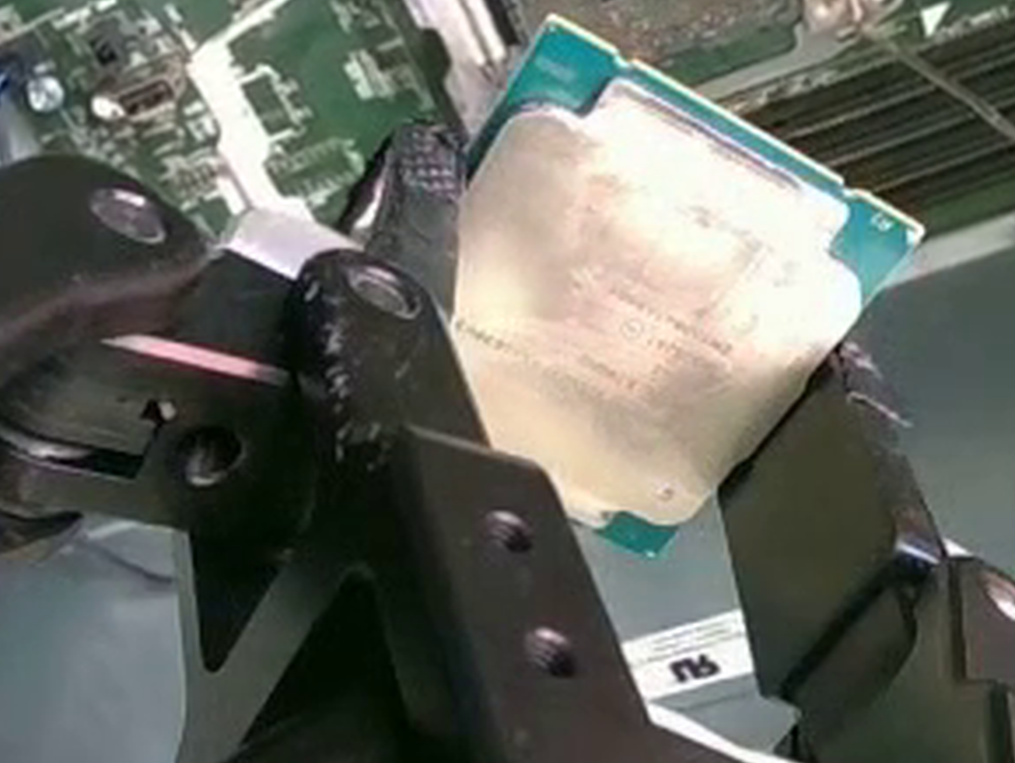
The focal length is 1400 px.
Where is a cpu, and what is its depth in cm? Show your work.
Location: (649, 260)
Opposite edges: (463, 201), (793, 399)
Size in the image = √((793 - 463)² + (399 - 201)²) = 385 px
True size ≈ 4.2 cm
Depth = focal length × true size / size in the image = 1400 × 4.2 / 385 = 15.3 cm
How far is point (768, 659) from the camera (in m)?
0.136
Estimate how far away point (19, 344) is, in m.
0.088
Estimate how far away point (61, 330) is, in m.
0.092
